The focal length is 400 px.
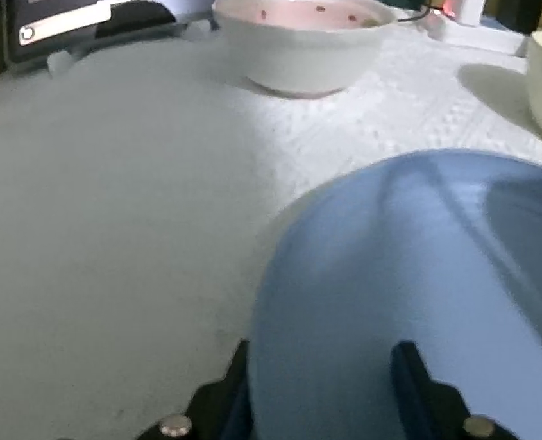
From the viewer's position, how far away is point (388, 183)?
0.165 m

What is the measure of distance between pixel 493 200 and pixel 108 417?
187 millimetres

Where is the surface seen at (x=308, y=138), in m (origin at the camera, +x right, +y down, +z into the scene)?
(0.021, -0.046, 0.219)

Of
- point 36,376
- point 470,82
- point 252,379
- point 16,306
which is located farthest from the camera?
point 470,82

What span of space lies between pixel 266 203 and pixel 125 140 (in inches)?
3.98

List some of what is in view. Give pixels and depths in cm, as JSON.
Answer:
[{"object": "big blue plate", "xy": [487, 321], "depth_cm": 12.9}]

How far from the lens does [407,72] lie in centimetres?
29.3

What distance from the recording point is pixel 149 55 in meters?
0.310

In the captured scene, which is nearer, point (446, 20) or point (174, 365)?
point (174, 365)

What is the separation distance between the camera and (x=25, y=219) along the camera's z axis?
17.5cm

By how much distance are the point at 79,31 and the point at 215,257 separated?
28.4 centimetres

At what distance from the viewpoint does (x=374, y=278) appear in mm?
143

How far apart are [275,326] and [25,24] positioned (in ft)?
1.174

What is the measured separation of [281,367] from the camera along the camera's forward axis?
108 mm

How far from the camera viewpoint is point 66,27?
0.295 m

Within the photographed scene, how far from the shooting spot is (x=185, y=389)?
4.69 inches

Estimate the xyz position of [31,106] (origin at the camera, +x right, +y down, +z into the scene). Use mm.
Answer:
(-192, -92, 260)
